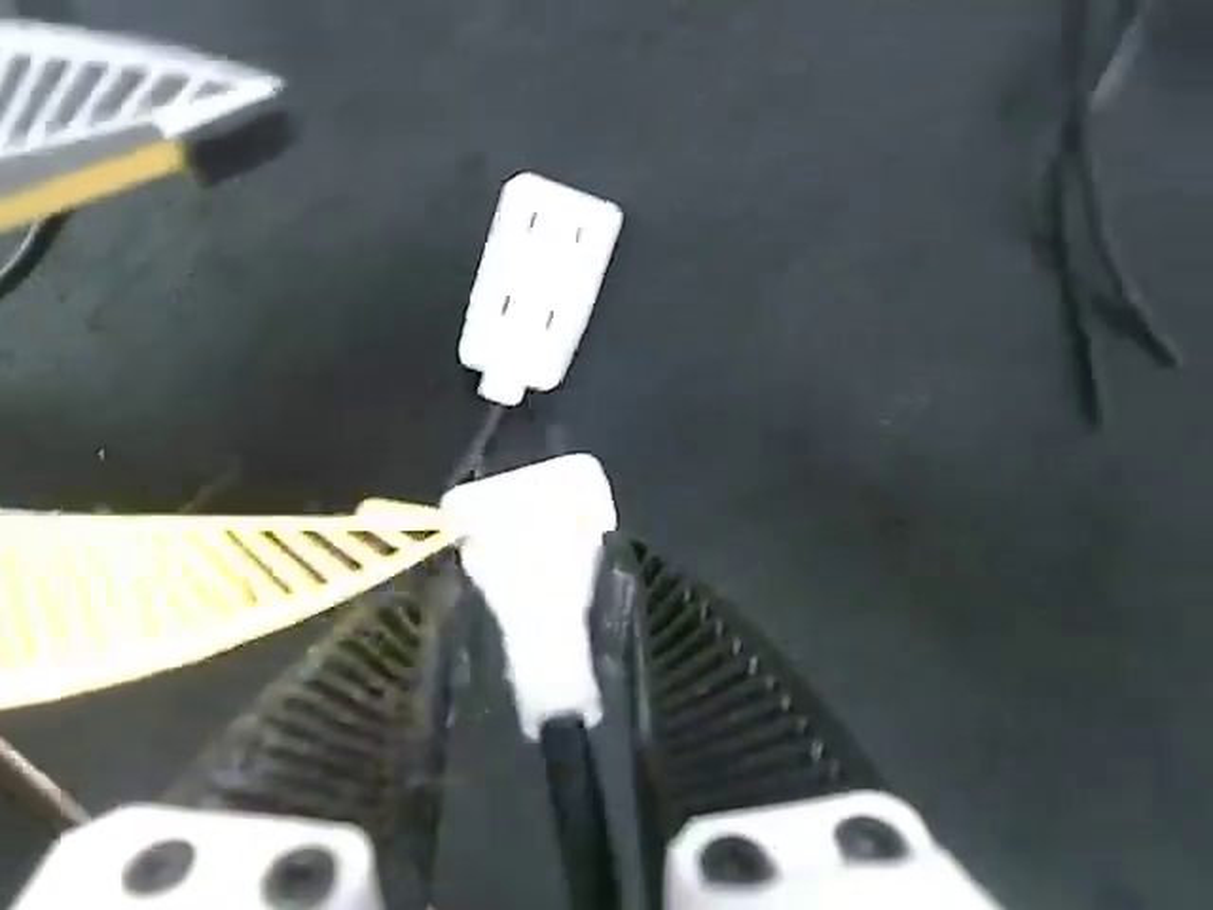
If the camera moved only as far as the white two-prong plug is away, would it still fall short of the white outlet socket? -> yes
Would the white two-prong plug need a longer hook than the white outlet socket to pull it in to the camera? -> no
